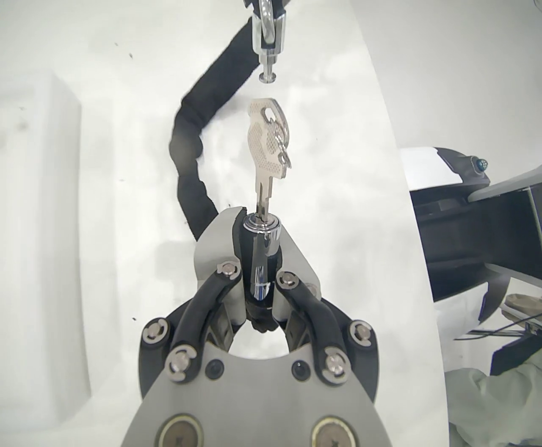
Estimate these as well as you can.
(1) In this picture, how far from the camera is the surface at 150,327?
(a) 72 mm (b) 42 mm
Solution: (a) 72 mm
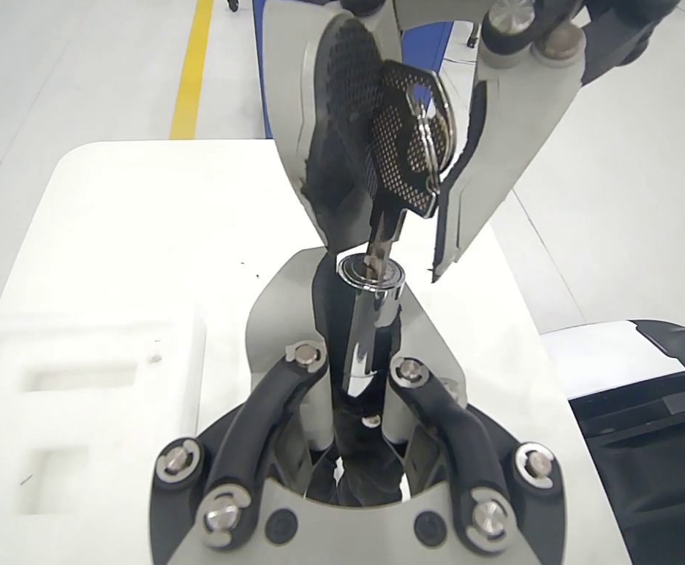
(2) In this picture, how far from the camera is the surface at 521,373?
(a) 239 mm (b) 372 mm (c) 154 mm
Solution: (b) 372 mm
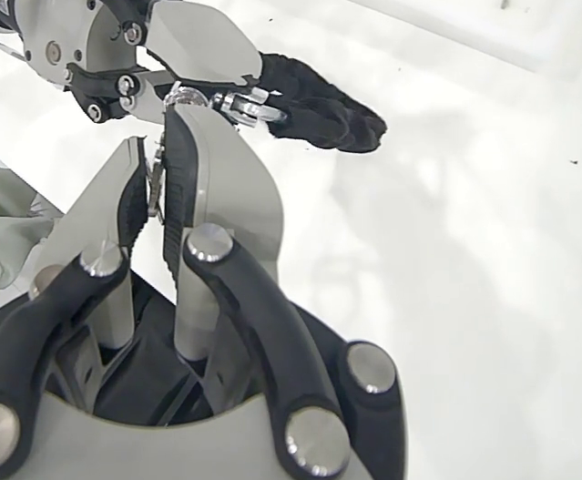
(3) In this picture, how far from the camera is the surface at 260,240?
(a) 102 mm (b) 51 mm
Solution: (a) 102 mm
